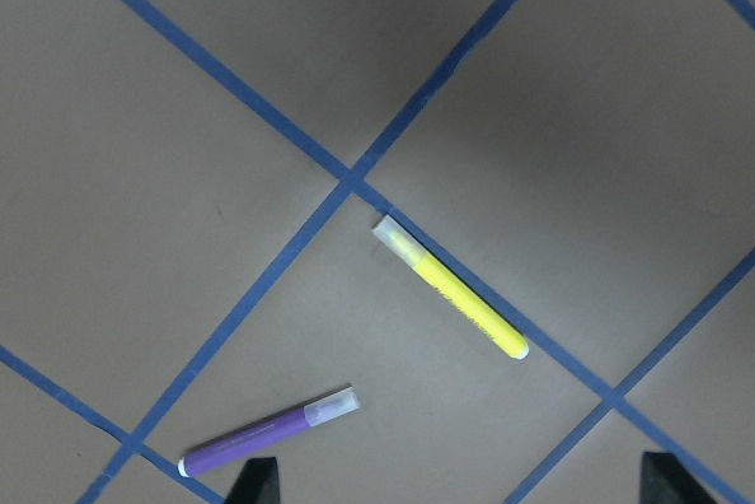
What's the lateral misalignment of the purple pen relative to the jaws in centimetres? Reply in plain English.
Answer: Looks like 11.5 cm to the left.
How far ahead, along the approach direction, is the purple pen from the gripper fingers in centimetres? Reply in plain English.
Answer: 22.8 cm from the fingertips.
